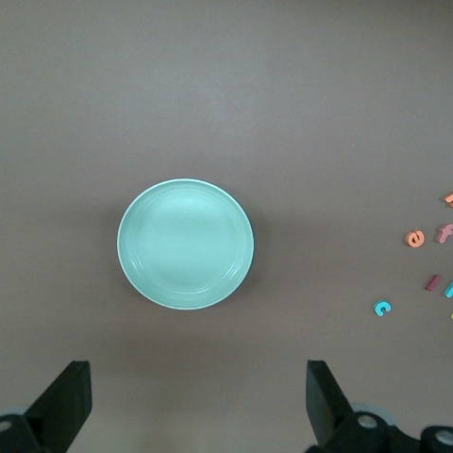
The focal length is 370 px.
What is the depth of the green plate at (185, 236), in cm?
53.3
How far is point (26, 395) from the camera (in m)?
0.599
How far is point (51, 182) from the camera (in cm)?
52.6
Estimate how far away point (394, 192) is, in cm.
55.2
